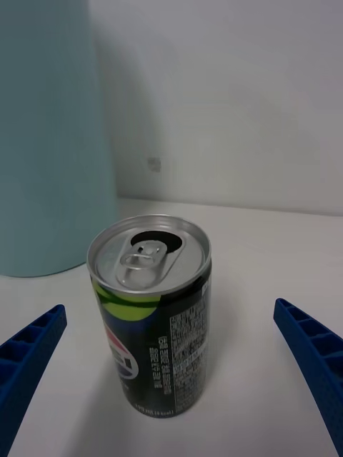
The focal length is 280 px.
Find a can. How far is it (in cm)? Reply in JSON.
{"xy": [153, 314], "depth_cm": 10.4}
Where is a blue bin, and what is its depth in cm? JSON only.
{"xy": [51, 142], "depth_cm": 20.2}
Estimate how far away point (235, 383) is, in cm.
16.9
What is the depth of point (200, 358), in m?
0.14
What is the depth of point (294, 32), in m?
0.24
